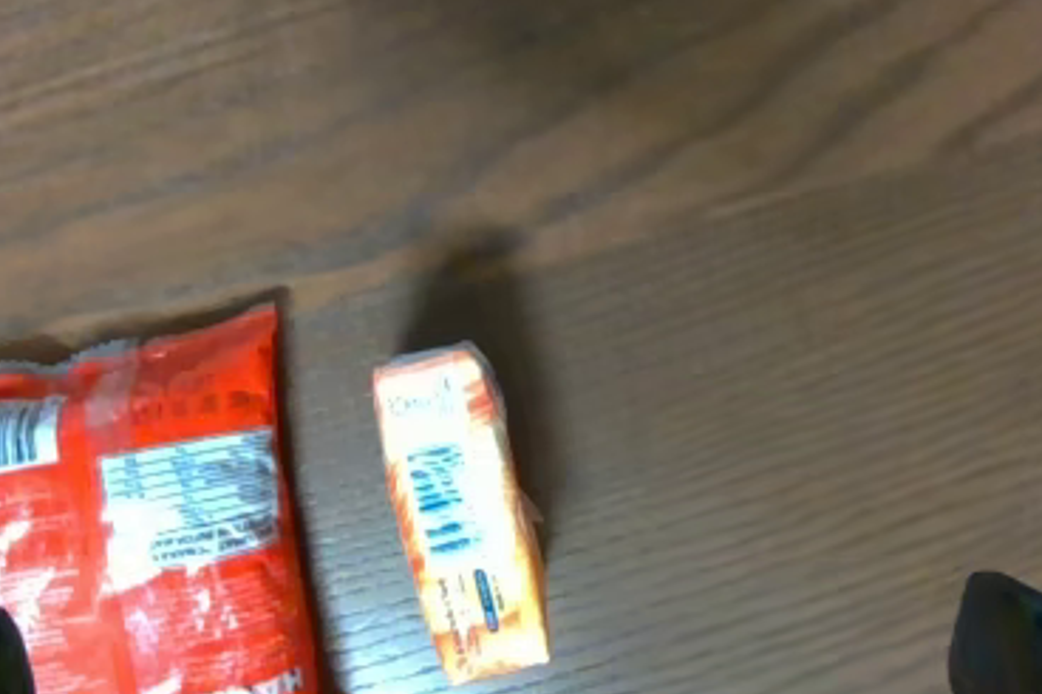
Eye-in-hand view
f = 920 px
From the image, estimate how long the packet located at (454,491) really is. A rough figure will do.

The longest side of the packet located at (454,491) is approximately 8 centimetres.

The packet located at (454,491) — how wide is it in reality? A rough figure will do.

A grasp on the packet located at (454,491) requires a jaw opening of about 3 centimetres.

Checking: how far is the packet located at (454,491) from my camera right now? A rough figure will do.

The packet located at (454,491) is at a depth of 21 centimetres.

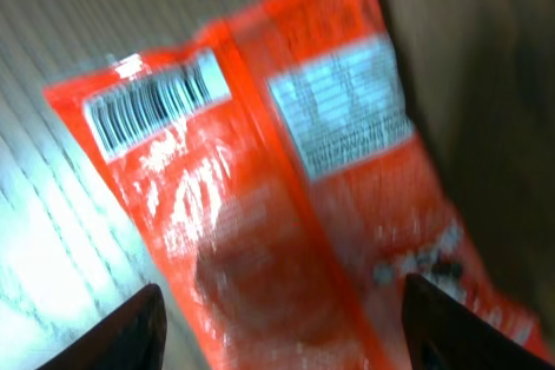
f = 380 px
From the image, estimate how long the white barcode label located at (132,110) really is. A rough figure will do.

The longest side of the white barcode label located at (132,110) is approximately 4 centimetres.

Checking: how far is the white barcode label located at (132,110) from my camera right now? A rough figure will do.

The white barcode label located at (132,110) is at a depth of 11 centimetres.

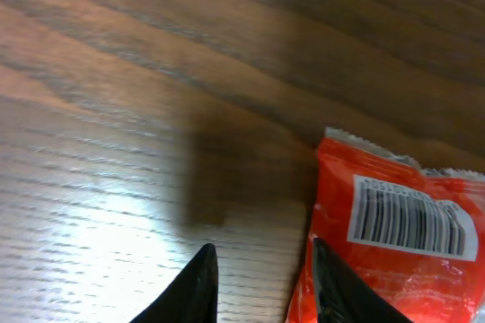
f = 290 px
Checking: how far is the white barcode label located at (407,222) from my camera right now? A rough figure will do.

The white barcode label located at (407,222) is at a depth of 10 centimetres.

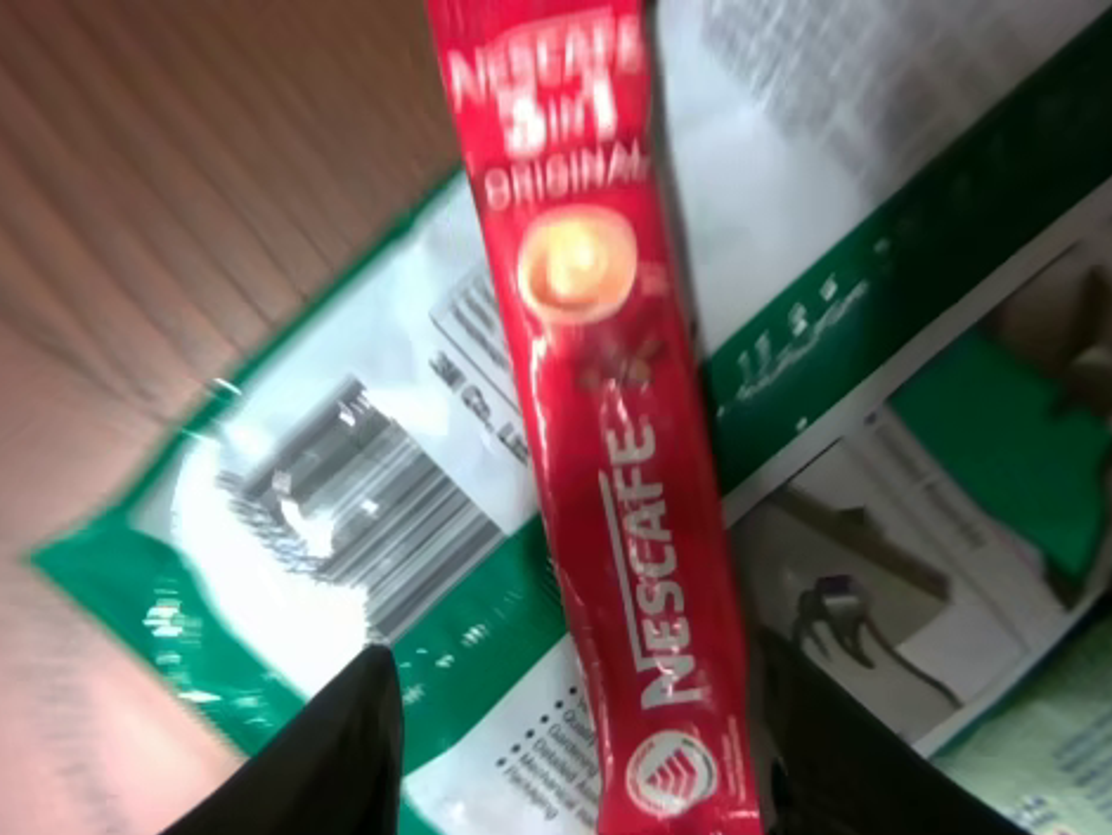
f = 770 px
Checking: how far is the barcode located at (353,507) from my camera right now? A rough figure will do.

The barcode located at (353,507) is at a depth of 13 centimetres.

